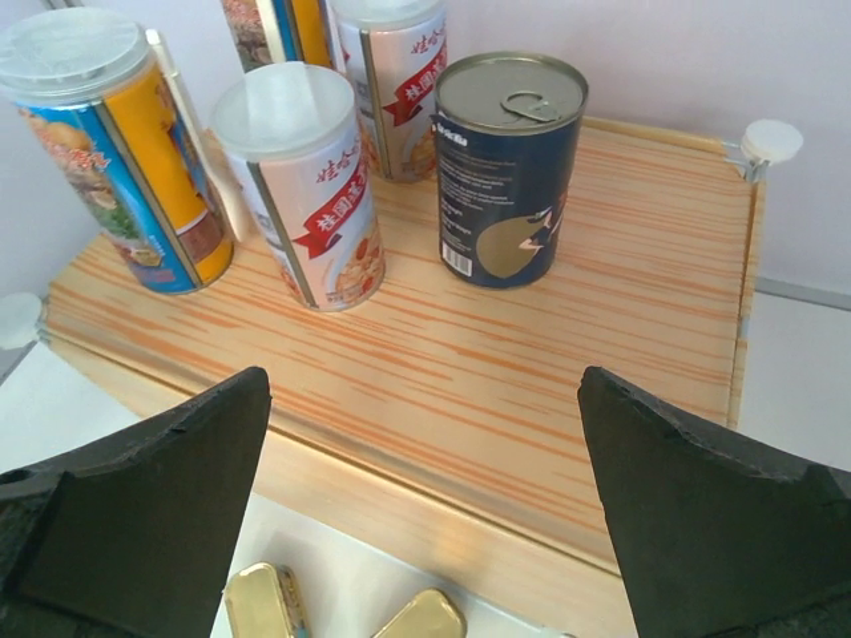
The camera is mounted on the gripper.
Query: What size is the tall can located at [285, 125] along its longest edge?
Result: 132 mm
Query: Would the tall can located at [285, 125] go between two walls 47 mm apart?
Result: No
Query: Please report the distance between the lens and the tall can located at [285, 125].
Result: 222 mm
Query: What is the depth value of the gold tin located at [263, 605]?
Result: 462 mm
